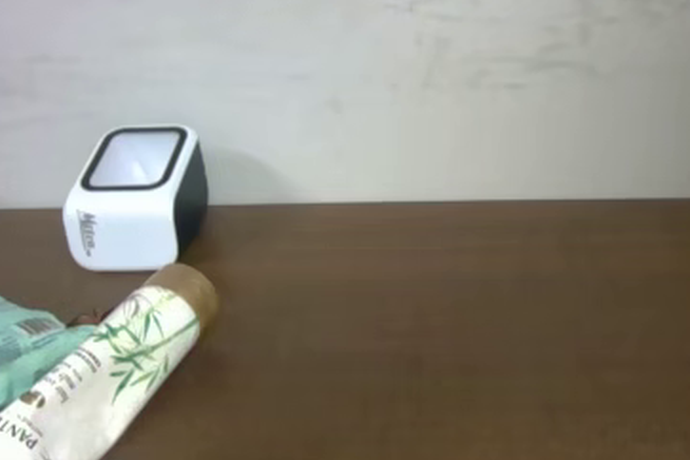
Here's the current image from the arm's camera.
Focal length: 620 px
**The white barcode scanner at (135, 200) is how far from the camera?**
49.1cm

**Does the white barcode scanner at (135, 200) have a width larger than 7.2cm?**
yes

